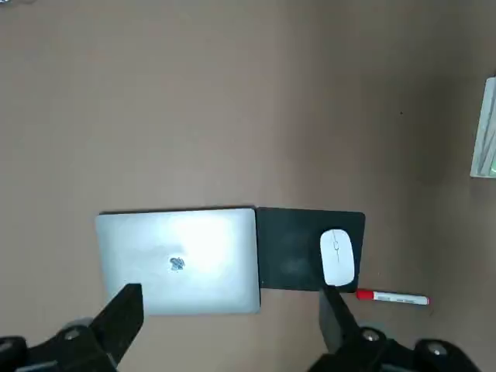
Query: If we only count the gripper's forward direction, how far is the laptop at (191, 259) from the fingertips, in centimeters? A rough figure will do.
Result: 40 cm
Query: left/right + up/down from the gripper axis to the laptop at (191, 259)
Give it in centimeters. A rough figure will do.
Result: 11 cm left, 13 cm down
